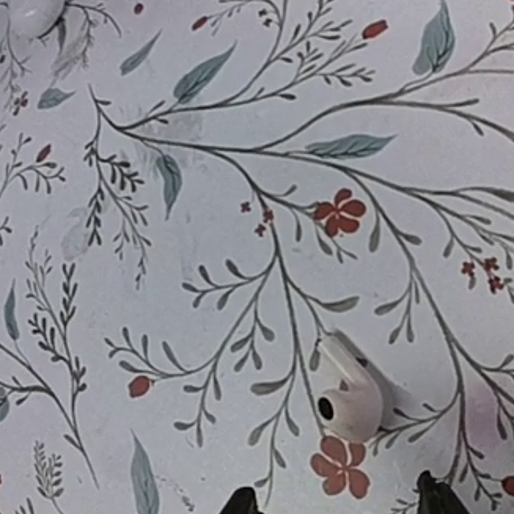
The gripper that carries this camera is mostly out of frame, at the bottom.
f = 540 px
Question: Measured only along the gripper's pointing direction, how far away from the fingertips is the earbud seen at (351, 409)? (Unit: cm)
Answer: 3.5

